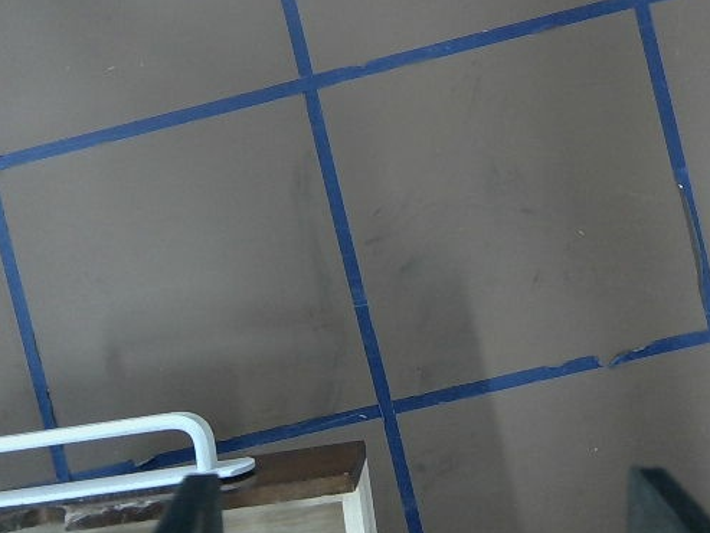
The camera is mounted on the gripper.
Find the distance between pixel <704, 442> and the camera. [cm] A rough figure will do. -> ~47 cm
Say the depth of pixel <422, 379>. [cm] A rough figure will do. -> ~48 cm
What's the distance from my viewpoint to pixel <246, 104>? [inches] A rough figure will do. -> ~19 in
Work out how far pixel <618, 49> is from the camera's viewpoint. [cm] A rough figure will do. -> ~45 cm
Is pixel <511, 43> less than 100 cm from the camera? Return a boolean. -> True
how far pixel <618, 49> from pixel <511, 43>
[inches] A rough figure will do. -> ~3 in
